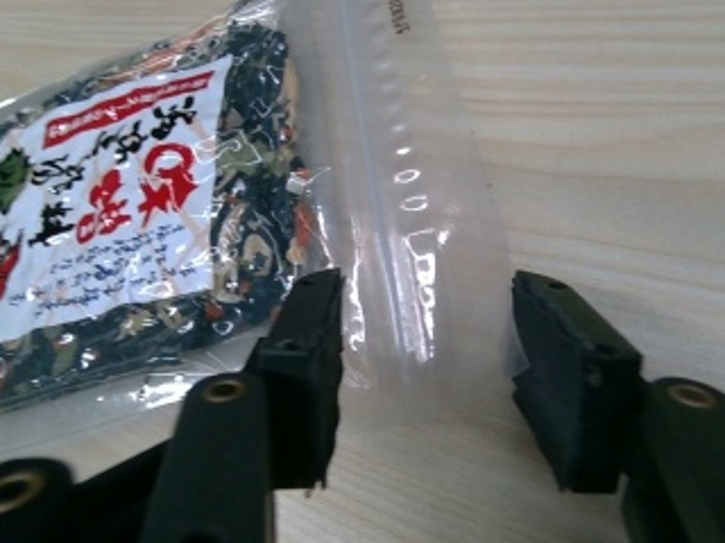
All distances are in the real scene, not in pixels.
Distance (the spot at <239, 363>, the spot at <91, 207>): 83 millimeters.
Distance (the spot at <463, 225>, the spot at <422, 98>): 51 millimeters.
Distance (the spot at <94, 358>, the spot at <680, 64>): 188 millimeters.
